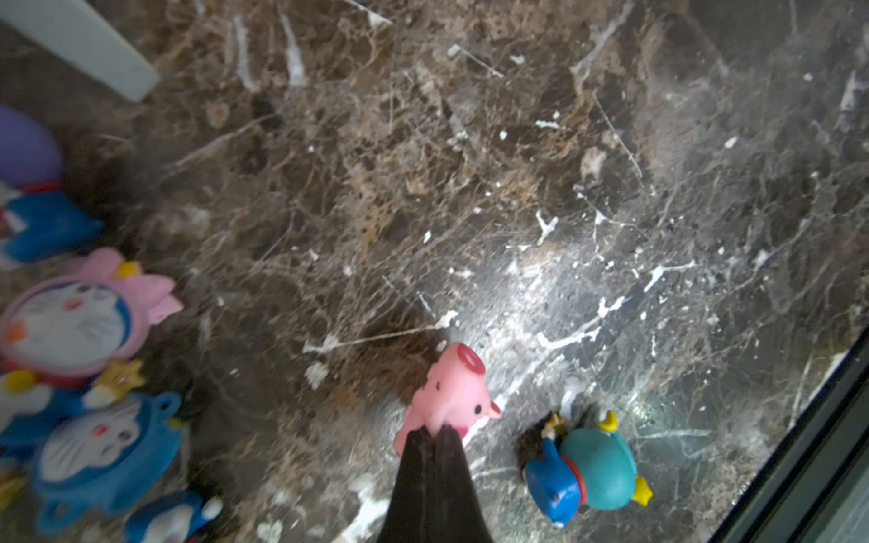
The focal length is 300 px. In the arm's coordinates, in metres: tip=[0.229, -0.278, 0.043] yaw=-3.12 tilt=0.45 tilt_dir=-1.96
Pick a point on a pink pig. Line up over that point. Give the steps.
Pink pig: pixel (454, 400)
Going straight down, the gripper lands at: (416, 392)
Error right in the picture ≈ 0.007 m
Error up in the picture ≈ 0.013 m, ignoring height (the point only appears below the landing spot because of the viewpoint)
Picture right, in the arm's axes = (cos(yaw), sin(yaw)) = (cos(-3.12), sin(-3.12)) = (-1.000, -0.022)
Picture up, in the arm's axes = (-sin(yaw), cos(yaw)) = (0.022, -1.000)
Move = error right × picture right + error up × picture up = 0.007 × (-1.000, -0.022) + 0.013 × (0.022, -1.000) = (-0.007, -0.013) m
New position = tip + move = (0.229, -0.278) + (-0.007, -0.013) = (0.222, -0.291) m
Length of the move = √((-0.007)² + (-0.013)²) = 0.015 m
Lined up to begin with (within 0.02 m)? 0.015 < 0.02, so yes
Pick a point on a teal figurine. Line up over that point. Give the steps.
Teal figurine: pixel (584, 472)
Going straight down, the gripper lands at: (416, 392)
Error right in the picture ≈ 0.066 m
Error up in the picture ≈ -0.028 m
Picture right, in the arm's axes = (cos(yaw), sin(yaw)) = (cos(-3.12), sin(-3.12)) = (-1.000, -0.022)
Picture up, in the arm's axes = (-sin(yaw), cos(yaw)) = (0.022, -1.000)
Move = error right × picture right + error up × picture up = 0.066 × (-1.000, -0.022) + (-0.028) × (0.022, -1.000) = (-0.067, 0.027) m
New position = tip + move = (0.229, -0.278) + (-0.067, 0.027) = (0.162, -0.251) m
Length of the move = √((-0.067)² + 0.027²) = 0.072 m
Lined up to begin with (within 0.02 m)? 0.072 ≥ 0.02, so no
